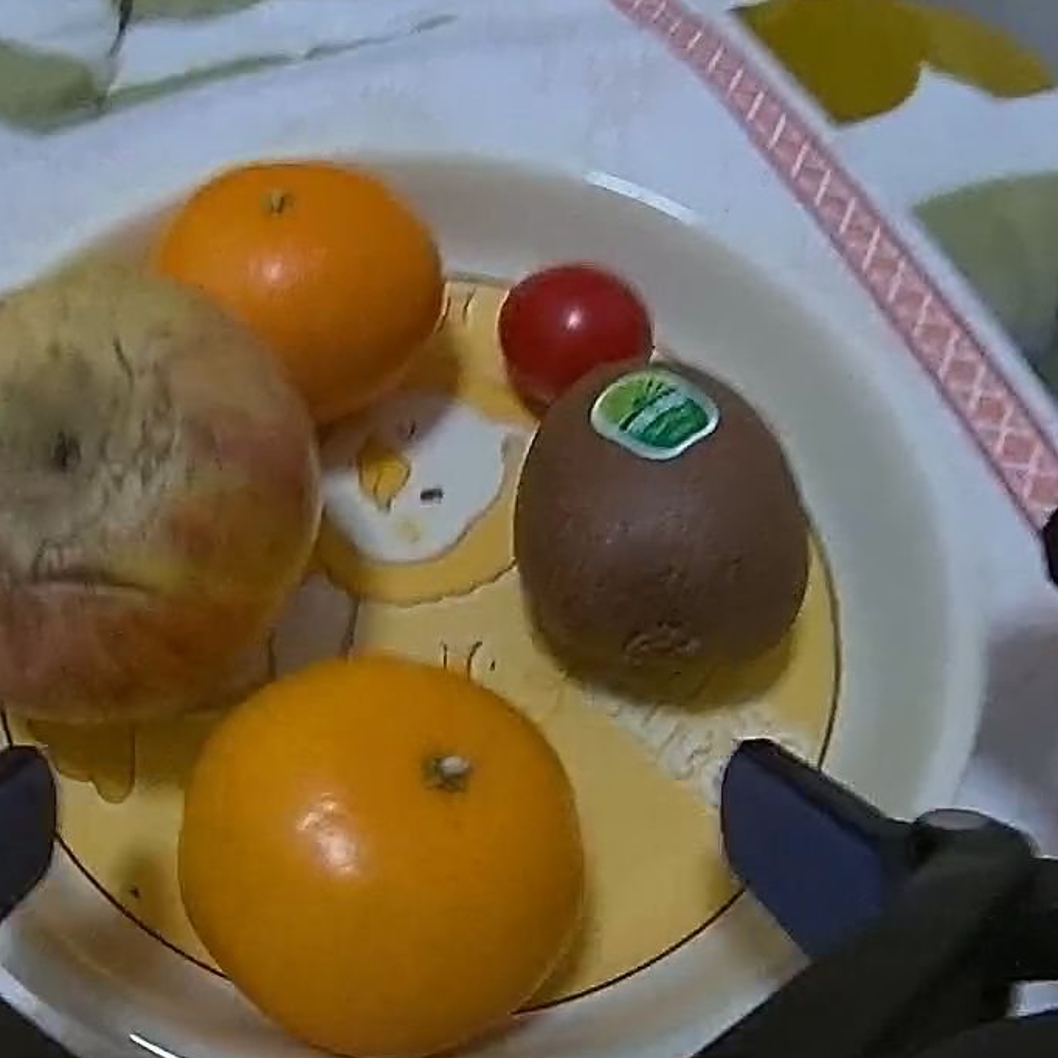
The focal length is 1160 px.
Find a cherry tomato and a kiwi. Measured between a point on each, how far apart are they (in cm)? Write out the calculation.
Cherry tomato: pixel (568, 321), depth: about 23.2 cm
Kiwi: pixel (655, 511), depth: about 18.7 cm
Offset in the image plane: about 3.8 cm
Depth offset = 23.2 - 18.7 = 4.5 cm
Straight-line distance = sqrt(offset in the image plane^2 + depth offset^2) = sqrt(3.8^2 + 4.5^2) = 5.9 cm
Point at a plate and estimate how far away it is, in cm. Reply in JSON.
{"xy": [878, 686], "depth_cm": 19.9}
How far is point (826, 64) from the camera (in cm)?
50.1
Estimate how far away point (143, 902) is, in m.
0.18
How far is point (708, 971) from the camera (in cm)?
16.9
